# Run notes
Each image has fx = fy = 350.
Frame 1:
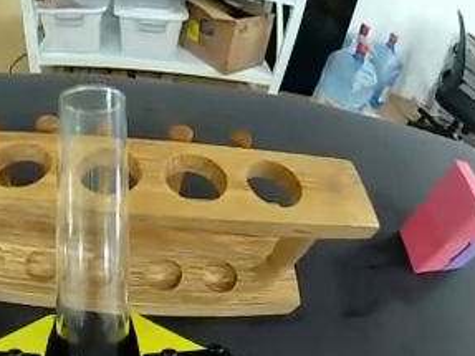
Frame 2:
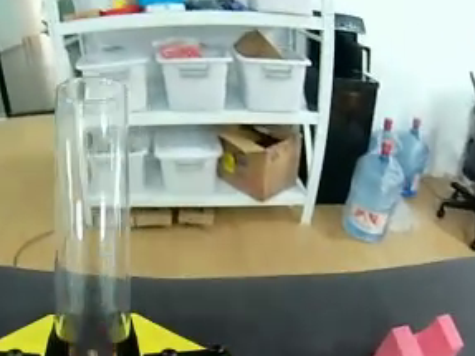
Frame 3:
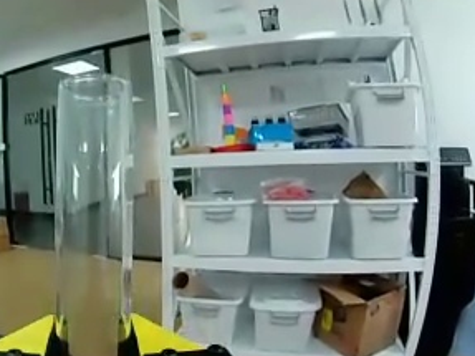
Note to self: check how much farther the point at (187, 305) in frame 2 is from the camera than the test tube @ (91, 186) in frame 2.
11.3 inches

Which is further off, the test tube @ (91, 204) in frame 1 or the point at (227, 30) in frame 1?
the point at (227, 30) in frame 1

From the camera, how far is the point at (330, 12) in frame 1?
61.7 inches

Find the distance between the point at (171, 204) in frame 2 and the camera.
64.0 inches

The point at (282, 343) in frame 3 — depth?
54.1 inches

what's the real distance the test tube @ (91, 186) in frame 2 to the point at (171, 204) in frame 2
61.7 inches

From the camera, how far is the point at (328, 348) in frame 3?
54.6 inches

